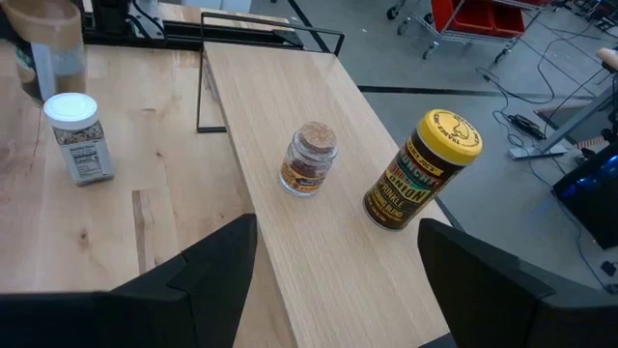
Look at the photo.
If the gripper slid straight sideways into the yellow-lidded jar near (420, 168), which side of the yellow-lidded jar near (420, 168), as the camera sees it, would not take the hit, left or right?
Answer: right
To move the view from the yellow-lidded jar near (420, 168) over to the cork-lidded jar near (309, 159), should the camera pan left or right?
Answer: left
